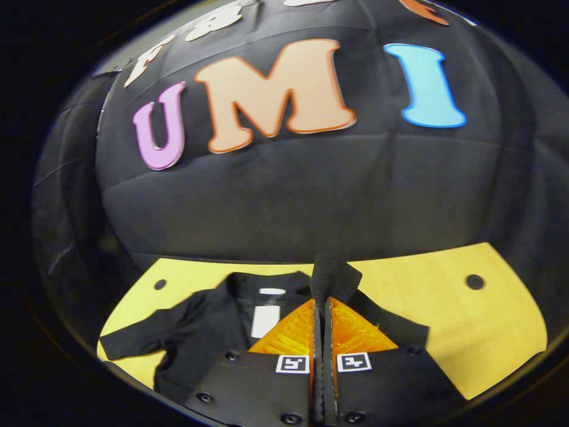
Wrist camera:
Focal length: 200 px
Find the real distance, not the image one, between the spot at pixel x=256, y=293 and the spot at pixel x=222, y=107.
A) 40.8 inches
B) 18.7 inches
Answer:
B)
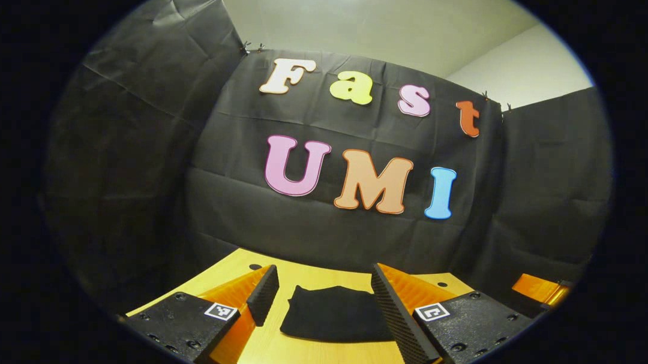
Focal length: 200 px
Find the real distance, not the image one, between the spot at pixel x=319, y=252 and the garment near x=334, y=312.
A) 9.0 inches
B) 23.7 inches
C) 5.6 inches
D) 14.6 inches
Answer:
D)
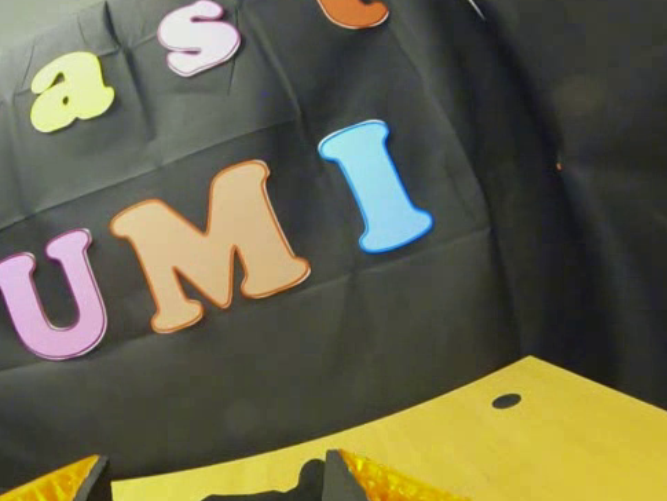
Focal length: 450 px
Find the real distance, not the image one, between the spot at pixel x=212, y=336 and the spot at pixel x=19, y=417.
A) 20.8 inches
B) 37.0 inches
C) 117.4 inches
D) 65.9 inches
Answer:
A)
